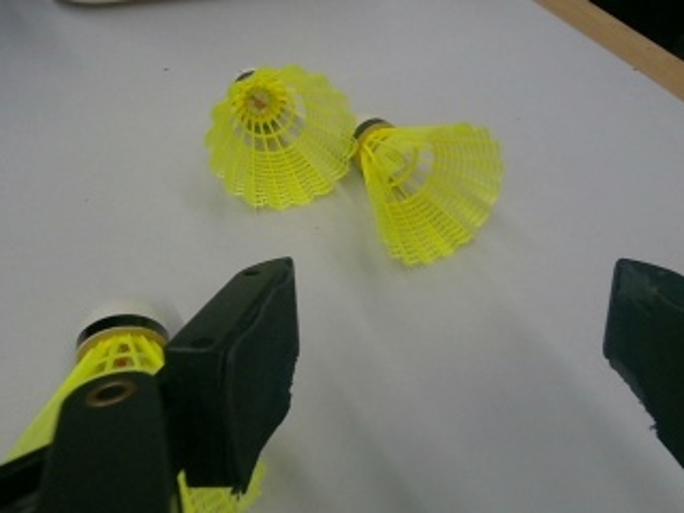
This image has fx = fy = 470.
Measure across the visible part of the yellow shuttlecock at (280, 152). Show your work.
Physical size ≈ 6.3 cm
Opposite edges: (280, 69), (280, 208)
Size in the image = 208 − 69 = 139 px
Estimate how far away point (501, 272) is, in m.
0.214
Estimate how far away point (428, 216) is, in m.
0.219
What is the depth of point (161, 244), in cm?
19.7
